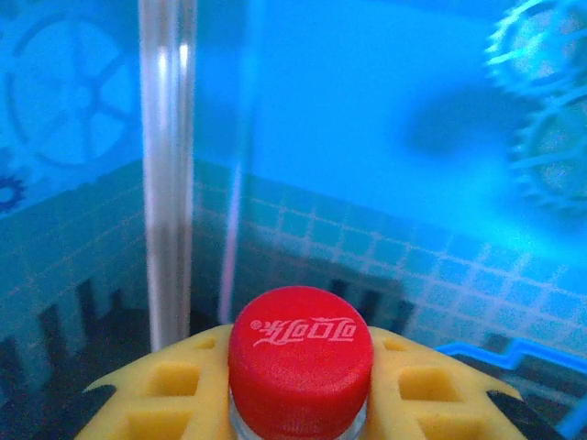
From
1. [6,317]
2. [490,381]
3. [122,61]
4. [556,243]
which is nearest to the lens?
[490,381]

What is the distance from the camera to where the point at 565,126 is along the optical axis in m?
0.31

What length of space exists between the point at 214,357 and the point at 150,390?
0.01 meters

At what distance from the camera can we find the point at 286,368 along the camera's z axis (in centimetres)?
7.3

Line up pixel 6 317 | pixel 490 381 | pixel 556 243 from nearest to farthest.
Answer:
pixel 490 381
pixel 6 317
pixel 556 243

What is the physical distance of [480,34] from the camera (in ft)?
0.97

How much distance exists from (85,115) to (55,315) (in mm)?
191

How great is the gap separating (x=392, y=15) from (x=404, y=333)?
1.173ft

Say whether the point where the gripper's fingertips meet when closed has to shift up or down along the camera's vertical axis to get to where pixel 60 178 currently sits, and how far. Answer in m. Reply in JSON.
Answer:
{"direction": "up", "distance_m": 0.069}

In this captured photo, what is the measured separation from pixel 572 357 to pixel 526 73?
318 mm

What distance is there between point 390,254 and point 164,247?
11.12 inches

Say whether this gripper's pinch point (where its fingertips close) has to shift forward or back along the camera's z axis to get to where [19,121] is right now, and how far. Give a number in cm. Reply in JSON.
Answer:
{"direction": "forward", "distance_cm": 15.8}

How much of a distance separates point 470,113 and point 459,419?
0.33 metres

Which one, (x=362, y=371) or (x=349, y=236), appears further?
(x=349, y=236)

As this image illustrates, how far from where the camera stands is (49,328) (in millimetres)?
335

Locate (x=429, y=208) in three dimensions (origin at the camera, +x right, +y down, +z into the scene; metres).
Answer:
(0.143, -0.011, 0.373)

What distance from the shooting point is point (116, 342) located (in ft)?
1.47

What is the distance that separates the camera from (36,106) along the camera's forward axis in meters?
0.26

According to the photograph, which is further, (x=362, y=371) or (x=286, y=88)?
(x=286, y=88)

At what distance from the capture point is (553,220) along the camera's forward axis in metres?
0.34

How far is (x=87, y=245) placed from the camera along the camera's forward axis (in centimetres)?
35.0

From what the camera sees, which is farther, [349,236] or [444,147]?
[349,236]

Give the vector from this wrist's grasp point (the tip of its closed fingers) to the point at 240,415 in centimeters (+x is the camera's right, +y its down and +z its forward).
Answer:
(-1.3, 0.8, -1.6)

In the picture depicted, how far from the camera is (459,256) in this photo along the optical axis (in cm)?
38.6

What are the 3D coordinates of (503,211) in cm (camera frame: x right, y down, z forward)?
(20.9, -0.8, 35.2)

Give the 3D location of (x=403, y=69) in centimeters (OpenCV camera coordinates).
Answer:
(10.0, -13.7, 32.3)

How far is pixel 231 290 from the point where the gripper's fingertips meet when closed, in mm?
427
